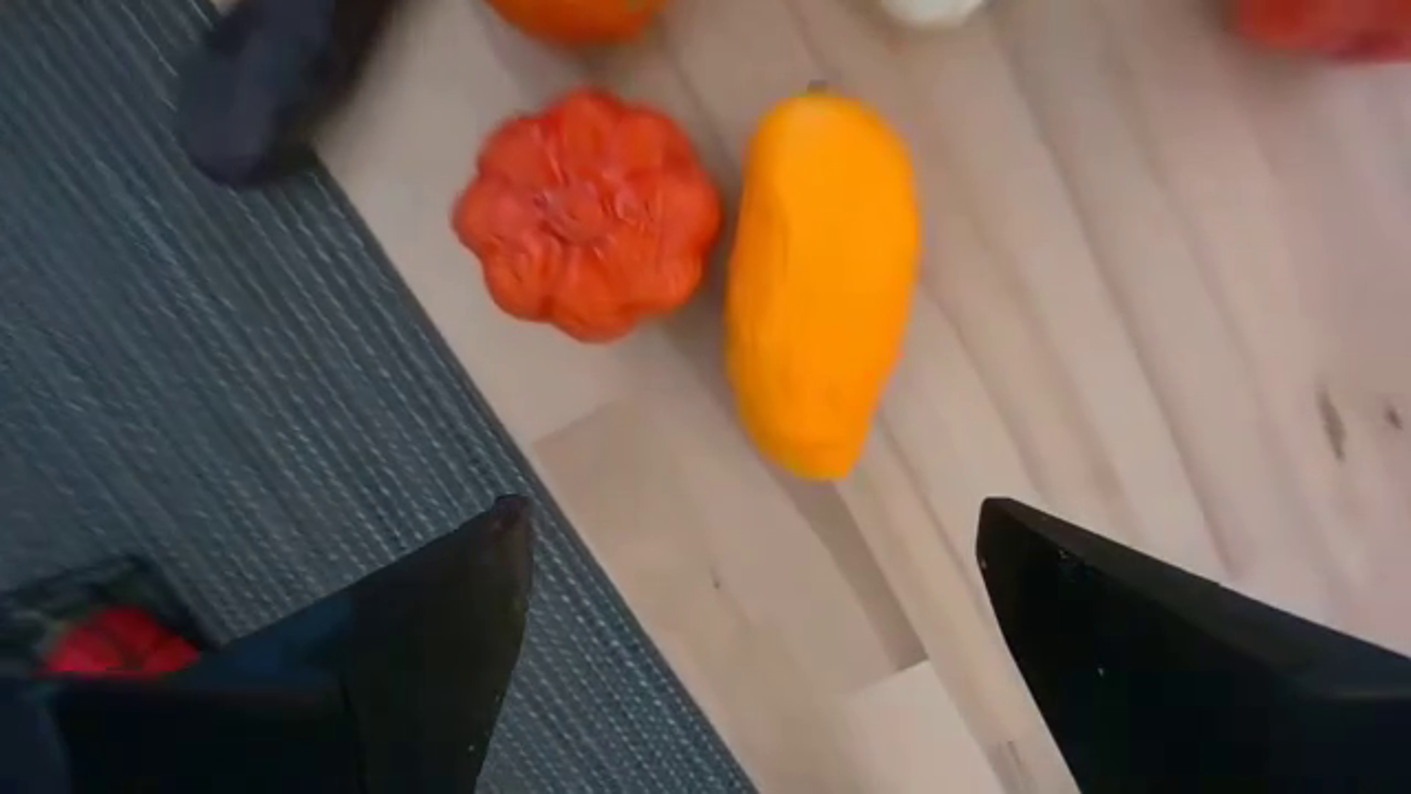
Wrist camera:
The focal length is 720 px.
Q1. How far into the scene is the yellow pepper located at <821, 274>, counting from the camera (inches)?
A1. The estimated depth of the yellow pepper located at <821, 274> from the camera is 8.1 inches.

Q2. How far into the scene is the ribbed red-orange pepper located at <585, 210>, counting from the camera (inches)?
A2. The estimated depth of the ribbed red-orange pepper located at <585, 210> from the camera is 7.8 inches.

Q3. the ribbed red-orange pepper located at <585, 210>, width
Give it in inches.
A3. Side to side, the width of the ribbed red-orange pepper located at <585, 210> is about 2.8 inches.

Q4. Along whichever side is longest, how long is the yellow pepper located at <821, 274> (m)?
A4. At full length, the yellow pepper located at <821, 274> measures close to 0.116 metres.

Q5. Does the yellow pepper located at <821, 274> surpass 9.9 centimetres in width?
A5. Nope.

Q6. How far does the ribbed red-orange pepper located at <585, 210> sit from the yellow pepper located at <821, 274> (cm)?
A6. Measured in 3D, the distance from the yellow pepper located at <821, 274> to the ribbed red-orange pepper located at <585, 210> is 6.9 centimetres.

